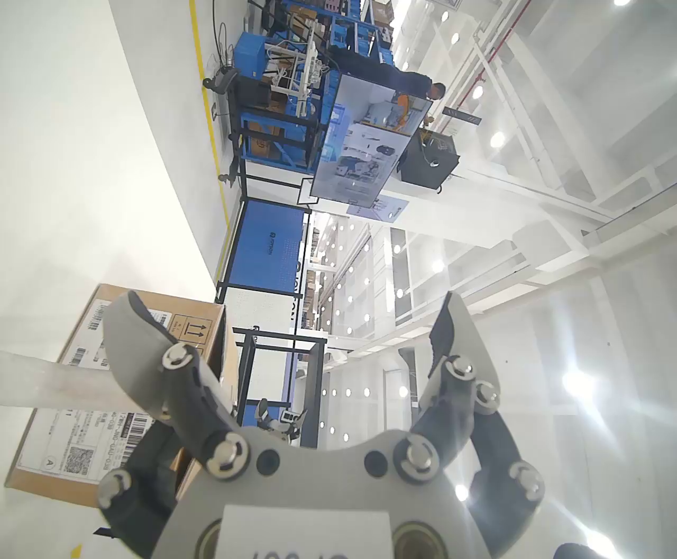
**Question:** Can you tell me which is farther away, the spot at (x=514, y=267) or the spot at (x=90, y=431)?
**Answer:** The spot at (x=514, y=267).

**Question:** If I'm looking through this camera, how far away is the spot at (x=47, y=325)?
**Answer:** 0.24 meters.

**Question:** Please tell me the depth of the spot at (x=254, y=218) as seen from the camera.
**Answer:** 3.97 meters.

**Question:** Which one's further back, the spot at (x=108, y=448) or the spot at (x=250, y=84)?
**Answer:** The spot at (x=250, y=84).

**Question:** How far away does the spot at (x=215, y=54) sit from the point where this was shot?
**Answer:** 2.00 meters.

